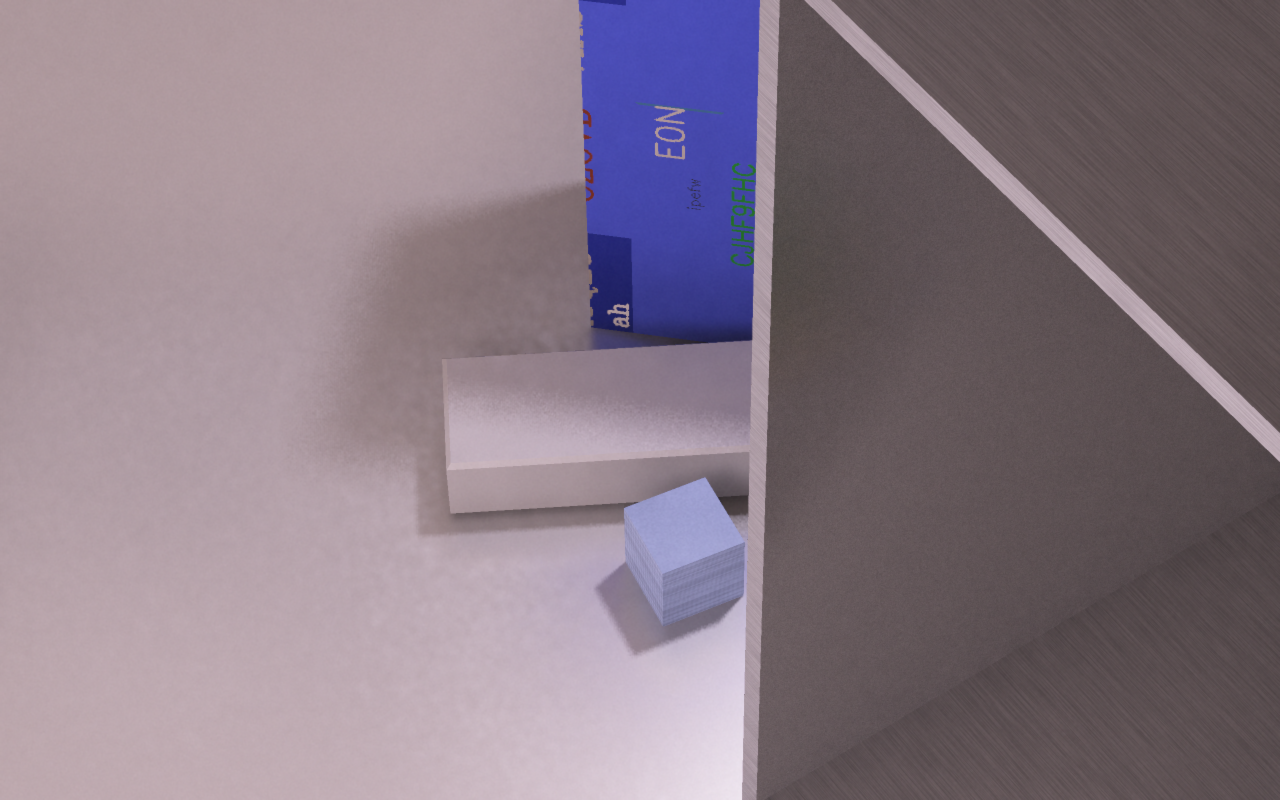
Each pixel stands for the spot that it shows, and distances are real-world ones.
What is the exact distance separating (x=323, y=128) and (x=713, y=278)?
15.4 cm

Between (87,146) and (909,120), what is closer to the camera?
(909,120)

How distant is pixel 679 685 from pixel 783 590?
108mm

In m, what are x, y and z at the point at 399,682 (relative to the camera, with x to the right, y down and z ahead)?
(-0.066, 0.077, 0.882)

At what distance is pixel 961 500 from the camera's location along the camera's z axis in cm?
80.3

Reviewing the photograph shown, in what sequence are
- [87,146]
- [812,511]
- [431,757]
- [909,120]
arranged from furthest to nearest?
[87,146], [431,757], [812,511], [909,120]

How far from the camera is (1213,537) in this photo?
90.2 centimetres

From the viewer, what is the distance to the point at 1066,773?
0.854 metres

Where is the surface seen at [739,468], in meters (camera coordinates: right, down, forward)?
(0.028, 0.019, 0.910)

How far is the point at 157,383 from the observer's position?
951mm

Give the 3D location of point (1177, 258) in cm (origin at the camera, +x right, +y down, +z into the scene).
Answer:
(9.4, -2.5, 56.4)

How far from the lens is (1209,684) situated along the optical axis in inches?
34.29

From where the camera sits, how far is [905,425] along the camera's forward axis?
0.762m

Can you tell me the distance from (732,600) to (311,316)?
16.3cm

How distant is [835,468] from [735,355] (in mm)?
173

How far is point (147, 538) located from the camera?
915mm

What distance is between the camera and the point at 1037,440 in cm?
80.5

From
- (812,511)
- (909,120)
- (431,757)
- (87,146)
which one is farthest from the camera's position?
(87,146)

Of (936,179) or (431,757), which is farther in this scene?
(431,757)

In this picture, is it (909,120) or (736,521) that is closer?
(909,120)

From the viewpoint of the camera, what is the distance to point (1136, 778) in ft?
2.797

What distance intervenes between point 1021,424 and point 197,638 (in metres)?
0.245

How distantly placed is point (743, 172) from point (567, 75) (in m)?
0.147
